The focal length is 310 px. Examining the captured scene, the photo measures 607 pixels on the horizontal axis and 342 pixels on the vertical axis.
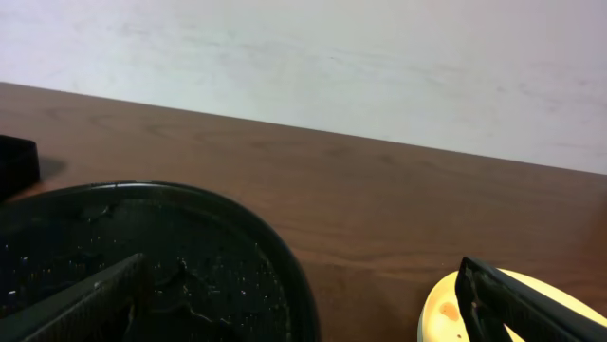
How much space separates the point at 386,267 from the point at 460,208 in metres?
0.186

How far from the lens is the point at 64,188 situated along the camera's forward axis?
34.6 centimetres

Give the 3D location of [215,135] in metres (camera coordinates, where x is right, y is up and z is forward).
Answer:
(-0.151, 0.061, 0.546)

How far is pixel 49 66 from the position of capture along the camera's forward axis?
0.609m

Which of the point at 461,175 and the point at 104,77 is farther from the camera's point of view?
the point at 104,77

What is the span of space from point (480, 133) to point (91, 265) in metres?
0.646

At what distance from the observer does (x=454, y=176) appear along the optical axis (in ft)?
1.727

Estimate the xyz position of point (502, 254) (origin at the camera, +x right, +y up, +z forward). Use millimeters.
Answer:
(243, -102, 367)

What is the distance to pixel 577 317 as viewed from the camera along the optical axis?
0.060 metres

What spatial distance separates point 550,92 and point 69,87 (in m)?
0.927

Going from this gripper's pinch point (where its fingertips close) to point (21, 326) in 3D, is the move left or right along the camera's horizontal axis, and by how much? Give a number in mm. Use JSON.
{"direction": "left", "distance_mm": 55}

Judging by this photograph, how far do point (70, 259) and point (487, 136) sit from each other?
26.55 inches

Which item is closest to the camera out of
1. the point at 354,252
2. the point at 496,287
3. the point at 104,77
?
the point at 496,287

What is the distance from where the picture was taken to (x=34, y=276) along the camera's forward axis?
10.48 inches

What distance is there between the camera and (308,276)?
305mm

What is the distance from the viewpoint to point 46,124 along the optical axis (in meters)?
0.502

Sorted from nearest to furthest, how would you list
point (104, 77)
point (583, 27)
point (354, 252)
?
point (354, 252), point (583, 27), point (104, 77)

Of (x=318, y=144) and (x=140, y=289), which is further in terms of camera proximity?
(x=318, y=144)

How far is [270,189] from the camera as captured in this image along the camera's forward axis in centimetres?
42.5

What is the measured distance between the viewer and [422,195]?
1.506ft

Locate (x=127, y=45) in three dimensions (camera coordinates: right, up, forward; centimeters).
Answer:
(-32.3, 23.2, 56.9)

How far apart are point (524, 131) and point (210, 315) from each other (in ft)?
2.079

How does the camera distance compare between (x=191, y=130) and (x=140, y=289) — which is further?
(x=191, y=130)

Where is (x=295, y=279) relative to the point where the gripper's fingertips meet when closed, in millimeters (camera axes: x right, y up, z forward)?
(-5, -70, 198)

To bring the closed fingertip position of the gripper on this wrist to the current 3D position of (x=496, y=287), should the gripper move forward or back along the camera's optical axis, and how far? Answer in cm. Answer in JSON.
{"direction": "back", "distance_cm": 1.9}

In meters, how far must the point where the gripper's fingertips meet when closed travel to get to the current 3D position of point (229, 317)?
0.193

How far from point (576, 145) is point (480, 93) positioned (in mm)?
228
